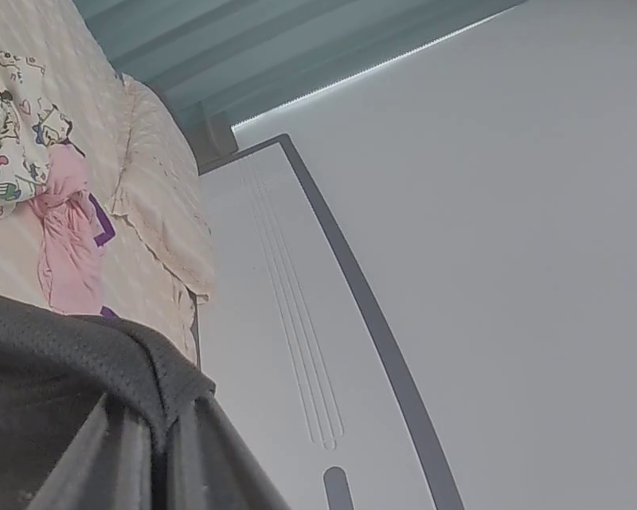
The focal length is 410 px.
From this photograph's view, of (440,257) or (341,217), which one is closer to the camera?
(440,257)

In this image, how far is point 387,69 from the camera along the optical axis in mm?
1762

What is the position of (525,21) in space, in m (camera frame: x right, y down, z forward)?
(1.010, -0.969, 1.722)

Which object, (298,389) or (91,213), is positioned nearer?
(91,213)

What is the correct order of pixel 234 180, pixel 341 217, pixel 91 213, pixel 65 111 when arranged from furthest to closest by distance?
pixel 234 180 → pixel 341 217 → pixel 65 111 → pixel 91 213

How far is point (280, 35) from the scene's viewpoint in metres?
1.620

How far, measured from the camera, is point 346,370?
2.902 ft

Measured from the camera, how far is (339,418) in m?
0.816

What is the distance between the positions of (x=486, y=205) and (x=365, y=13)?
1068 millimetres

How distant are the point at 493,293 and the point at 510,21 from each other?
57.56 inches

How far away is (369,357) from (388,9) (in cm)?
149.3

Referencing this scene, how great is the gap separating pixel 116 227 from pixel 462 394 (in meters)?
0.759

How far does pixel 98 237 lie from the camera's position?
639 millimetres

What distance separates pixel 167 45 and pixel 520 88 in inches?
53.87

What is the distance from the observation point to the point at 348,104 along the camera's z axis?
1.656m

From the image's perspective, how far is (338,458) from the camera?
2.506 feet

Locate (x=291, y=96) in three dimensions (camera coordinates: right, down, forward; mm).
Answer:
(-97, -706, 1811)

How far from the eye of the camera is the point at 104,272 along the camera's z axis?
68.2 centimetres

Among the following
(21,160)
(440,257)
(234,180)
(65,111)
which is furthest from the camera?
(234,180)

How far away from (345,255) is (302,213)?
0.218 m

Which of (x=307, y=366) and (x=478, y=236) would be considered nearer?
(x=307, y=366)

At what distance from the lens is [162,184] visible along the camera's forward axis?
3.044ft

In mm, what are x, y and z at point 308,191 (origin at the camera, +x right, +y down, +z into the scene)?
(-27, -193, 1298)
